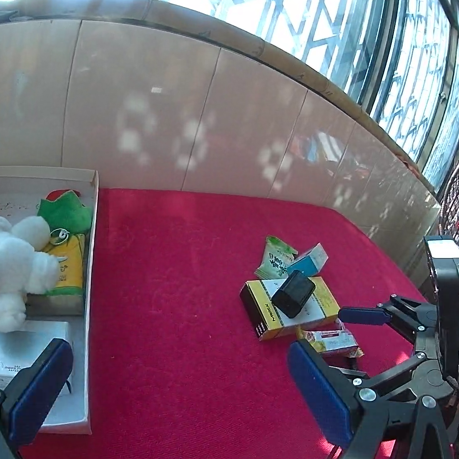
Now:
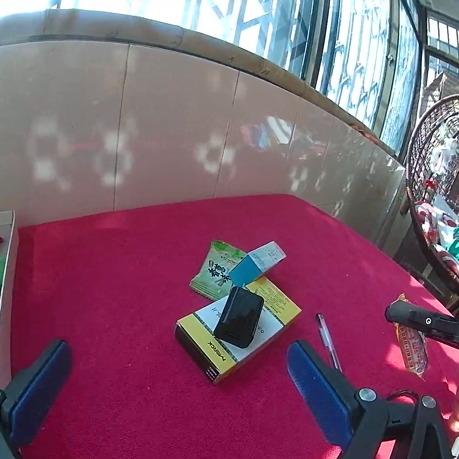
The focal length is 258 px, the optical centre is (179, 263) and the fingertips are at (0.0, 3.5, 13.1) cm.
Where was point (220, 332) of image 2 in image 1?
[276, 299]
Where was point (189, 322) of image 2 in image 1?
[255, 285]
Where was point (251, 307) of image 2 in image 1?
[304, 287]
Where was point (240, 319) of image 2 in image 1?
[293, 294]
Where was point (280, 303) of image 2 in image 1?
[328, 300]
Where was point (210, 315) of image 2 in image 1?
[271, 286]
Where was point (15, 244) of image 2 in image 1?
[97, 199]
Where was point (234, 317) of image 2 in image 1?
[289, 290]
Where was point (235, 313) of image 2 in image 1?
[291, 288]
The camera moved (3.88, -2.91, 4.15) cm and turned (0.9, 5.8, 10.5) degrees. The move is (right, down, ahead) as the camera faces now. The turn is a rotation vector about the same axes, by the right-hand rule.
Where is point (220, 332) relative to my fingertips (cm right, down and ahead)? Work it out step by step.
Same point in image 1: (276, 299)
Lens distortion: small
Without the rotation = (276, 299) rotated by (-0.9, -5.8, -10.5) degrees = (253, 286)
Parallax in y = 286 − 332 = -46 px
Pixels from centre = 286 − 263 = 23 px
Depth = (focal length × move down − pixels from centre × move ahead) ÷ parallax = (258 × (-2.91) − 23 × 4.15) ÷ (-46) = (-750.78 − 95.45) ÷ (-46) = -846.23 ÷ (-46) = 18.4 cm
Right of the camera = (x − centre x) × depth ÷ focal length = (220 − 179) × 18.4 ÷ 258 = 2.9 cm
Down from the camera = (y − centre y) × depth ÷ focal length = (332 − 263) × 18.4 ÷ 258 = 4.9 cm
From the fingertips = (right, down, depth) − fingertips = (2.9, 4.9, 18.4) − (0.0, 3.5, 13.1) = (2.9, 1.4, 5.3) cm
Between the fingers? no
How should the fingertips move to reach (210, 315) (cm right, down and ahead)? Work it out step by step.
Same point in image 1: (271, 286)
Lens distortion: small
Without the rotation = (271, 286) rotated by (-0.9, -5.8, -10.5) degrees = (246, 275)
Parallax in y = 275 − 315 = -40 px
Pixels from centre = 275 − 263 = 12 px
Depth = (focal length × move down − pixels from centre × move ahead) ÷ parallax = (258 × (-2.91) − 12 × 4.15) ÷ (-40) = (-750.78 − 49.8) ÷ (-40) = -800.58 ÷ (-40) = 20.0 cm
Right of the camera = (x − centre x) × depth ÷ focal length = (210 − 179) × 20.0 ÷ 258 = 2.4 cm
Down from the camera = (y − centre y) × depth ÷ focal length = (315 − 263) × 20.0 ÷ 258 = 4.0 cm
From the fingertips = (right, down, depth) − fingertips = (2.4, 4.0, 20.0) − (0.0, 3.5, 13.1) = (2.4, 0.5, 6.9) cm
Between the fingers? no
